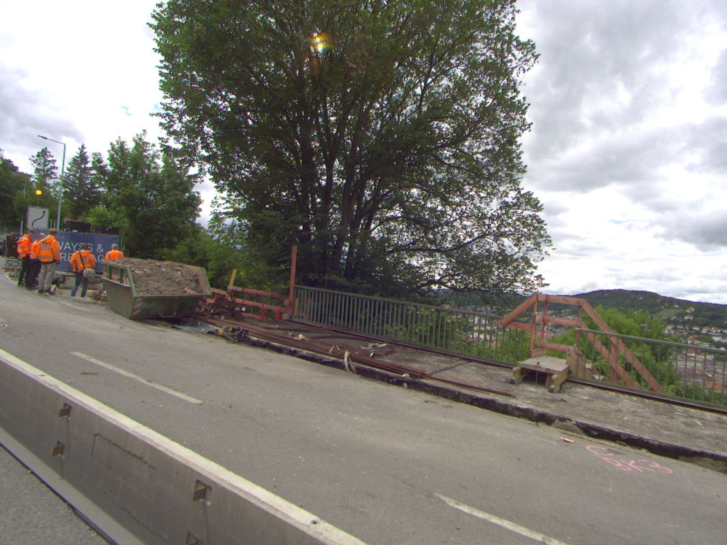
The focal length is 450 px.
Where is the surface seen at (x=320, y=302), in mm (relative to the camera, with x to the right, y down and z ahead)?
(-1186, 816, 12663)

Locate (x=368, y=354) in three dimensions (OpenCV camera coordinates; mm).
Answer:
(130, 1688, 9585)

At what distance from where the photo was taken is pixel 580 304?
30.8 ft

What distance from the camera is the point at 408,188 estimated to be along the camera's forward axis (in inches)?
705

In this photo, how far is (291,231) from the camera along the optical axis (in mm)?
13997

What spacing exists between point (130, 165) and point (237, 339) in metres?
21.0

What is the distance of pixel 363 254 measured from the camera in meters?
14.7

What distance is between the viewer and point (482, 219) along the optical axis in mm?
15757

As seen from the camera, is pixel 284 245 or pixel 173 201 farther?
pixel 173 201

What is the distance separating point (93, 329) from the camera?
9381mm

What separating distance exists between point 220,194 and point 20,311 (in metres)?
11.2

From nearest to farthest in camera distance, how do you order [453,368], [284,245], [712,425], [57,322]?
[712,425] → [453,368] → [57,322] → [284,245]

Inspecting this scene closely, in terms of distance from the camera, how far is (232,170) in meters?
19.1

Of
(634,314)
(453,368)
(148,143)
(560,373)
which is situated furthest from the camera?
(634,314)

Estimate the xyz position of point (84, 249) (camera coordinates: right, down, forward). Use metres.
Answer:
(-13.17, -1.05, 22.27)

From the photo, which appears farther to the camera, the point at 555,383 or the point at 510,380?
the point at 510,380

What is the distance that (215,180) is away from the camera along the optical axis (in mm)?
19931

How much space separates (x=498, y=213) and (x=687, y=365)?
9.64 meters

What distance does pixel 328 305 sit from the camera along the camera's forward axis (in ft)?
41.0

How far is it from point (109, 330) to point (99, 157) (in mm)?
20688

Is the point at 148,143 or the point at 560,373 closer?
the point at 560,373

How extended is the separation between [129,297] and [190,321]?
1.45m

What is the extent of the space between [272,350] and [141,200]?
20.6 m
